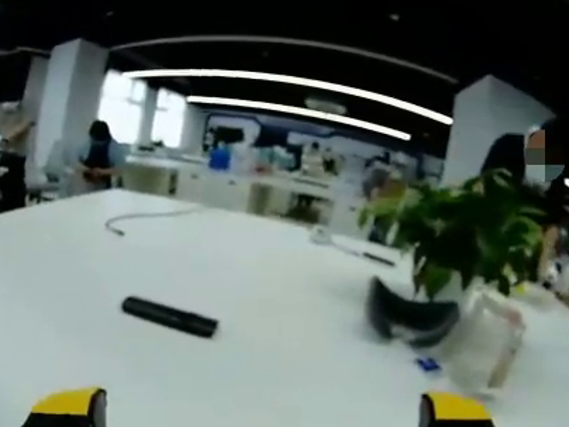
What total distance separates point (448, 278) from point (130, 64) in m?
4.938

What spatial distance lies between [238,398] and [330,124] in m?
4.995

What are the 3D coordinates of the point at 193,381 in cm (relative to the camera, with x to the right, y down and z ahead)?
(-9.9, 18.5, 28.1)

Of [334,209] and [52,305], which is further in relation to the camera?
[334,209]

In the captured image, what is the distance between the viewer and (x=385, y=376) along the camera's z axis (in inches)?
13.82

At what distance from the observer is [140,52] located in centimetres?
368.0

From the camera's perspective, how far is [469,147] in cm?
257.6

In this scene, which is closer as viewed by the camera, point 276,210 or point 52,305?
point 52,305

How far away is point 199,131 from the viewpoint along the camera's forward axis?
490.9 centimetres

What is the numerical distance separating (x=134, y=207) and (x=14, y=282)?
65.4cm

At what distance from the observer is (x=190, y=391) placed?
265 millimetres

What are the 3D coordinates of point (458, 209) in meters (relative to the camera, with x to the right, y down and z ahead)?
(0.311, -0.016, 0.469)

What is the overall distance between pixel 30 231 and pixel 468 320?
3.179 ft

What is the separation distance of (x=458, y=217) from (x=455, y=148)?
3.008 metres

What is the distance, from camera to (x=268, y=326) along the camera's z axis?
1.419ft

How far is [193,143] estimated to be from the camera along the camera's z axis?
15.855 feet

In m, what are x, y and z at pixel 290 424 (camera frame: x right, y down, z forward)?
(0.011, 0.214, 0.248)

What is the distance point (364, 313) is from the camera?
0.533 meters

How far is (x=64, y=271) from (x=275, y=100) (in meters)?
4.992

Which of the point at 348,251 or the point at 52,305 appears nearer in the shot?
the point at 52,305

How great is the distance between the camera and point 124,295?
1.370 ft

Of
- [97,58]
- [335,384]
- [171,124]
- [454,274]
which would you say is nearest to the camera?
[335,384]

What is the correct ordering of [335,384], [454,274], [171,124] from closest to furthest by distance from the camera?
[335,384] → [454,274] → [171,124]
